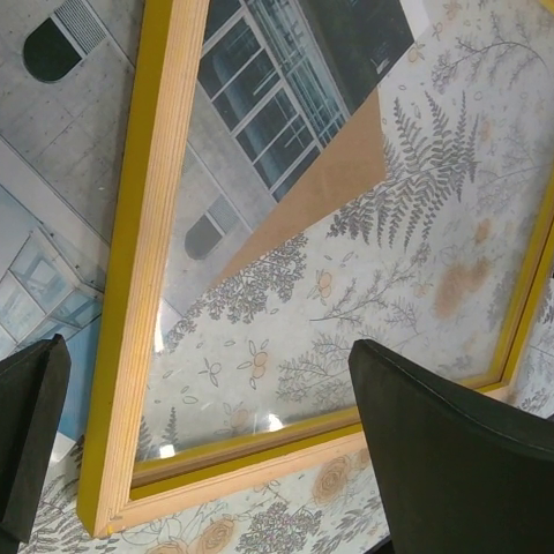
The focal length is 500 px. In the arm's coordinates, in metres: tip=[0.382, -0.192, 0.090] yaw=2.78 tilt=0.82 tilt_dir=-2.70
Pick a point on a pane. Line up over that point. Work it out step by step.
Pane: at (248, 87)
Where the gripper would land: (118, 291)
Offset right in the image ≈ 0.072 m
Offset up in the image ≈ 0.079 m
Image right, in the arm's axes = (cos(yaw), sin(yaw)) = (cos(2.78), sin(2.78)) = (-0.935, 0.354)
Image up, in the arm's axes = (-sin(yaw), cos(yaw)) = (-0.354, -0.935)
Move = offset right × image right + offset up × image up = 0.072 × (-0.935, 0.354) + 0.079 × (-0.354, -0.935) = (-0.095, -0.048) m
Target = tip + move = (0.382, -0.192) + (-0.095, -0.048) = (0.287, -0.240) m
Length of the move = √((-0.095)² + (-0.048)²) = 0.106 m
Lined up to begin with (within 0.02 m)? 0.106 ≥ 0.02, so no
